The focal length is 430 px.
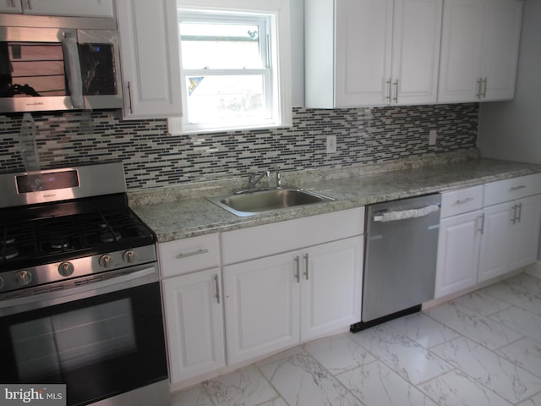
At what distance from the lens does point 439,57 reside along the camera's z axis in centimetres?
292

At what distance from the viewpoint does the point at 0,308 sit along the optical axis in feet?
5.24

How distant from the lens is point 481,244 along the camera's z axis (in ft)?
9.98

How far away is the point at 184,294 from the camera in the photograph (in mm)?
2023

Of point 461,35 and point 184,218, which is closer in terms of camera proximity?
point 184,218

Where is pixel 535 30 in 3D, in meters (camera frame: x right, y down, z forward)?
(1.96, -1.28, 3.21)

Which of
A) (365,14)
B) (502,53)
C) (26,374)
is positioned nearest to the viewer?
(26,374)

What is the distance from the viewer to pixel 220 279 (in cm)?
210

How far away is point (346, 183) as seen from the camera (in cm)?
288

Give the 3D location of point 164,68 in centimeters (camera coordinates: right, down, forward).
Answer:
(-51, -64, 208)

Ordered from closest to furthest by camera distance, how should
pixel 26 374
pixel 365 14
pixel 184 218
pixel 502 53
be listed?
pixel 26 374
pixel 184 218
pixel 365 14
pixel 502 53

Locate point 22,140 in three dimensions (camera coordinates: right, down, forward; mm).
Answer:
(-1200, -300, 2096)

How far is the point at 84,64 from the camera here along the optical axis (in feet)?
6.18

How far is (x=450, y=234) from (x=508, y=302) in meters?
0.74

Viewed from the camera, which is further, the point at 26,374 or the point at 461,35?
the point at 461,35

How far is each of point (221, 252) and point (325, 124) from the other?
1.32 metres

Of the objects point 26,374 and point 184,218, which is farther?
point 184,218

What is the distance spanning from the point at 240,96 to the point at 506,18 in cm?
210

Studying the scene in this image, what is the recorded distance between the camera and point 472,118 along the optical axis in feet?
12.2

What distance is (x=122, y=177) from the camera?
2287mm

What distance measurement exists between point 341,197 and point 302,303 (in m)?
0.63

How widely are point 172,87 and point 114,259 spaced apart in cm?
88

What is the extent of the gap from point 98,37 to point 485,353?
2.60 metres
